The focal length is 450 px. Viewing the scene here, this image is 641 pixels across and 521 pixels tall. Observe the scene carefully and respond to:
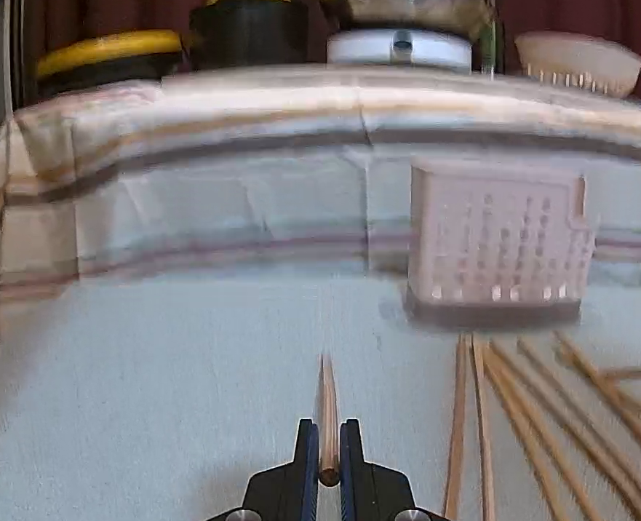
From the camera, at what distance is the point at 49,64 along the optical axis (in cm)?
62.7

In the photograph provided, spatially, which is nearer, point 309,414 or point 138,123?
point 309,414

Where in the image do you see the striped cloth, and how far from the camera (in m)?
(257, 181), 0.570 m

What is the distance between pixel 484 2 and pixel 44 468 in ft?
2.580

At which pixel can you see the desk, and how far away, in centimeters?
[109,436], 25.1 centimeters

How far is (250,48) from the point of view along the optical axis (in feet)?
2.248

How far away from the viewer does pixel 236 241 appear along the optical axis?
1.959ft

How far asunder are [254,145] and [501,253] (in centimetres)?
33.5

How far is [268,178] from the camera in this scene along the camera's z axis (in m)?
0.568

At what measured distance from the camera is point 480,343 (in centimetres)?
34.7

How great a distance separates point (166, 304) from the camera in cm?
43.9

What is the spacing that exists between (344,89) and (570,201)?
0.331 m

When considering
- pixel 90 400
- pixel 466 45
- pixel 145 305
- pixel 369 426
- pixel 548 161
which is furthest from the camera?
pixel 466 45

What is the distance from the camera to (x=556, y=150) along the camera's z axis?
523mm

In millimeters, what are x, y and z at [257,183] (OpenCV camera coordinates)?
(-80, -101, 571)

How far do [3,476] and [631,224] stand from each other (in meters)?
0.759

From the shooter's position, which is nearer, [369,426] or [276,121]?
[369,426]

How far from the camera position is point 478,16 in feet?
2.034

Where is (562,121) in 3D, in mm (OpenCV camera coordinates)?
(314, -194, 514)
